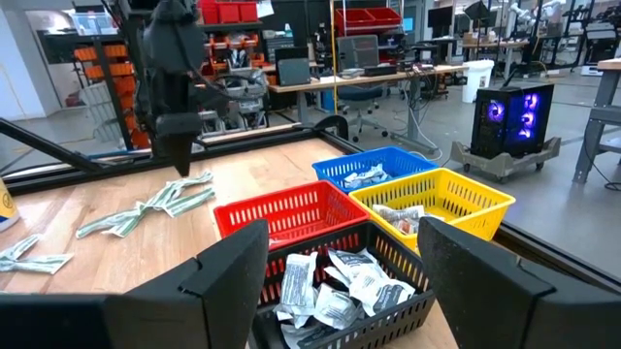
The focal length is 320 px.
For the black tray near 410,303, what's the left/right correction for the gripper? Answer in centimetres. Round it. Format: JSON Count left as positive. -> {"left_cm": -7}
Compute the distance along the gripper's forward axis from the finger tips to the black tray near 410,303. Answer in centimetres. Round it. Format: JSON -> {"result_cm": 10}
